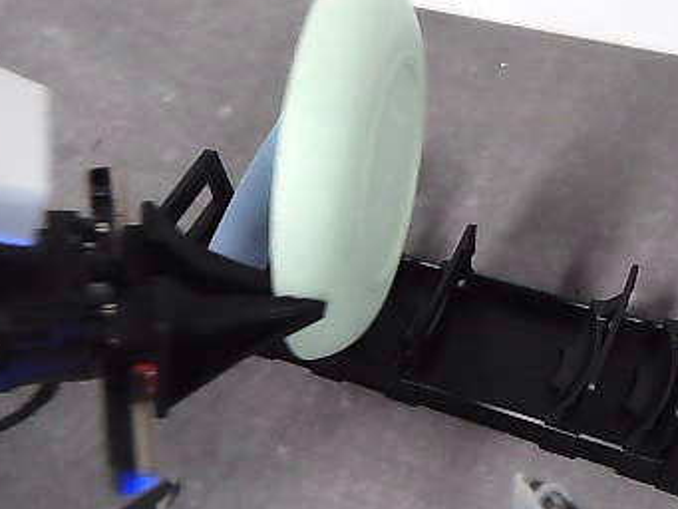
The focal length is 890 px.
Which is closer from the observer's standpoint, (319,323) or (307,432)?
(319,323)

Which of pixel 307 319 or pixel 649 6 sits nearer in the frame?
pixel 307 319

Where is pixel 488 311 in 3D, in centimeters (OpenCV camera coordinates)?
(10.9, 4.1, 65.2)

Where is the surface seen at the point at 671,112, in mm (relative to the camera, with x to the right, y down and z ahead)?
(284, -121, 773)

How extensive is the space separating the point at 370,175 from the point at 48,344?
17.0 cm

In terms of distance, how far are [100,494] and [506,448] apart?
0.906ft

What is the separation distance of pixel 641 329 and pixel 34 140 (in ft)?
1.400

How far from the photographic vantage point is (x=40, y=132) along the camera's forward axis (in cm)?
35.4

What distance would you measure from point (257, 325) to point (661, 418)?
29.1cm

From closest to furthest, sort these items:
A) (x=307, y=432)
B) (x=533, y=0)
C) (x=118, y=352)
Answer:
(x=118, y=352)
(x=307, y=432)
(x=533, y=0)

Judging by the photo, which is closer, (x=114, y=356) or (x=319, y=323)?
(x=114, y=356)

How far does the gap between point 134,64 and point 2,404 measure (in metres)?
0.394

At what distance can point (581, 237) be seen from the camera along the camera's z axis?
2.285 ft

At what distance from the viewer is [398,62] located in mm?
455

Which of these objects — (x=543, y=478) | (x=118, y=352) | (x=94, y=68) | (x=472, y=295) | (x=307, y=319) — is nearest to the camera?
(x=118, y=352)

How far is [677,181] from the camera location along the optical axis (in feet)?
2.360

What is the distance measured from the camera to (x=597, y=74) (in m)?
0.818

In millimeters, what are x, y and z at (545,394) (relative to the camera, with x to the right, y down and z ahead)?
(140, 95, 598)

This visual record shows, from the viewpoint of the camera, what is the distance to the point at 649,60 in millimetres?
821

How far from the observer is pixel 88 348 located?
14.51 inches

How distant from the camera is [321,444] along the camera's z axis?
1.988ft

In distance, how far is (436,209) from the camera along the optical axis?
0.737 meters

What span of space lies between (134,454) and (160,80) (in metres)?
0.579
